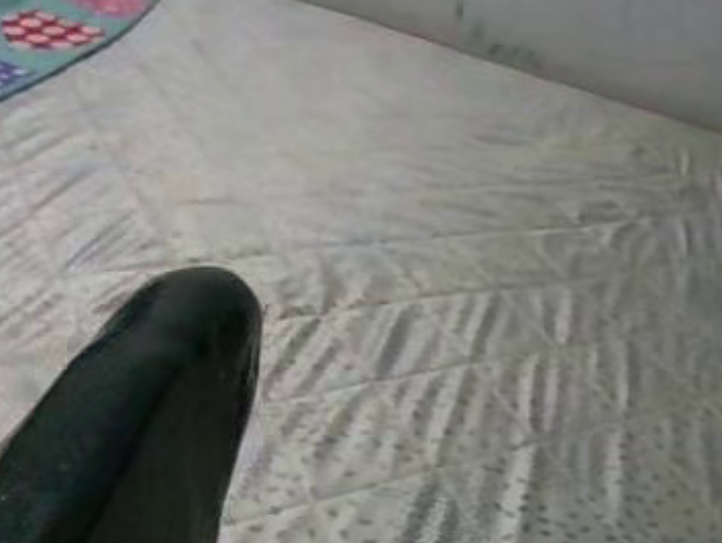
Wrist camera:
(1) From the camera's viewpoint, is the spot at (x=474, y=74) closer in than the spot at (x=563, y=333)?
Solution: Nope.
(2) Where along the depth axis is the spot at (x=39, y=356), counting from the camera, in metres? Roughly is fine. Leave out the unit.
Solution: 0.63
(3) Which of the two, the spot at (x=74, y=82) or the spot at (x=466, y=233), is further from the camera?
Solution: spot at (x=74, y=82)
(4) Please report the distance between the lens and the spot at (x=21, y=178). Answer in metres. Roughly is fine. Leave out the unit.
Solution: 0.82
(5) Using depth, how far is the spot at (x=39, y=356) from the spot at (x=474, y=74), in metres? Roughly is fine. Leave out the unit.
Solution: 0.86
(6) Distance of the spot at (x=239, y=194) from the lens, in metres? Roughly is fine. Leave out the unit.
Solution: 0.86
